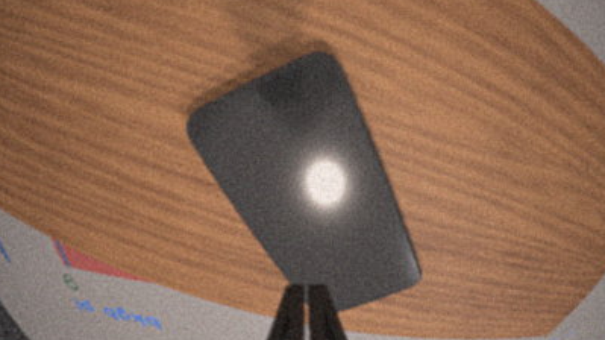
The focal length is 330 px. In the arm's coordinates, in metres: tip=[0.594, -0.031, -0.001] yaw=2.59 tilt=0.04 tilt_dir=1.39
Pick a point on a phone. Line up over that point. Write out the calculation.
Phone: at (308, 181)
Going straight down, the gripper lands at: (302, 183)
Offset right in the image ≈ 0.002 m
Offset up in the image ≈ 0.000 m
Image right, in the arm's axes = (cos(yaw), sin(yaw)) = (cos(2.59), sin(2.59)) = (-0.852, 0.524)
Image up, in the arm's axes = (-sin(yaw), cos(yaw)) = (-0.524, -0.852)
Move = offset right × image right + offset up × image up = 0.002 × (-0.852, 0.524) + 0.000 × (-0.524, -0.852) = (-0.002, 0.001) m
Goal = tip + move = (0.594, -0.031) + (-0.002, 0.001) = (0.592, -0.030) m
Length of the move = √((-0.002)² + 0.001²) = 0.002 m
Lined up before the move (within 0.02 m)? 0.002 < 0.02, so yes
